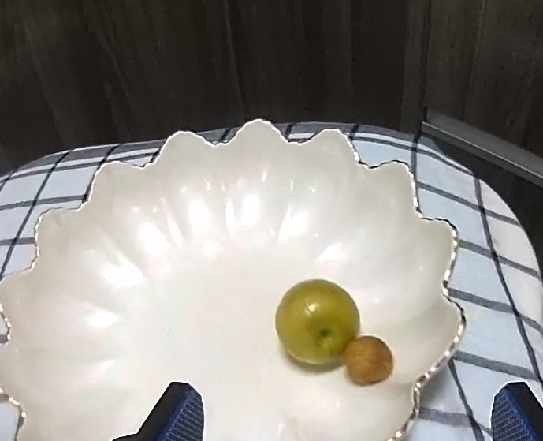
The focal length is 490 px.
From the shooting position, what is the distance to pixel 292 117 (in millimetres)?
796

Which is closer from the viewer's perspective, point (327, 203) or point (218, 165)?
point (327, 203)

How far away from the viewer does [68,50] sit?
61.7 centimetres

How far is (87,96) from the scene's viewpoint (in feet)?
2.208

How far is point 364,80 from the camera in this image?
632 millimetres

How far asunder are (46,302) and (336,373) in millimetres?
198

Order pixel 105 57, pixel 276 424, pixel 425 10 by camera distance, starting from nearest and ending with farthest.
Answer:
pixel 276 424, pixel 425 10, pixel 105 57

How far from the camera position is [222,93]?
85.3 centimetres

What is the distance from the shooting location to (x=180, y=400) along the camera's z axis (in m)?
0.108

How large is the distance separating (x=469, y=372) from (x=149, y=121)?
65.2 centimetres

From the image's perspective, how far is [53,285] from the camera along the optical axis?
313 mm

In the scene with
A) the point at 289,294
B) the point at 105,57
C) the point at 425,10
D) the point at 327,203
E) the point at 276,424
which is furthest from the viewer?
the point at 105,57

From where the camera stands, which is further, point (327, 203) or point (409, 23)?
point (409, 23)

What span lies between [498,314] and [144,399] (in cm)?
23.4

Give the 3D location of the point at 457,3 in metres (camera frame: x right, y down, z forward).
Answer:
(0.192, -0.240, 0.462)

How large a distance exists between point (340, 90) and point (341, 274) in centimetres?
41.7

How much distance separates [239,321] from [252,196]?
0.101 metres

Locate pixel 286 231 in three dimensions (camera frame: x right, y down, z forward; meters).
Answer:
(0.011, 0.008, 0.359)

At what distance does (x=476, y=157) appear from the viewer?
1.808 feet

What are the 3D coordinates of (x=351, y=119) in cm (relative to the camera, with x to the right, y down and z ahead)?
(11.5, -14.9, 69.5)

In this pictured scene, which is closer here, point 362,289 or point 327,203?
point 362,289

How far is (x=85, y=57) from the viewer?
2.099 feet

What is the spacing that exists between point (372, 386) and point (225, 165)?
0.663 feet
